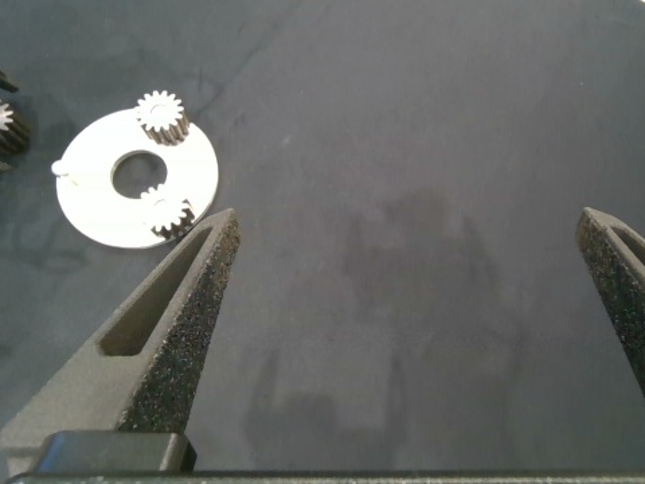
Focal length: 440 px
When pixel x=606, y=57 and pixel x=395, y=365 are compared by distance to the camera, the closer is pixel x=395, y=365.
Of pixel x=207, y=328 and pixel x=331, y=133, the shallower in depth is pixel x=207, y=328.
The distance separating pixel x=606, y=57 and pixel x=331, y=133 is roughly 13.6 inches.
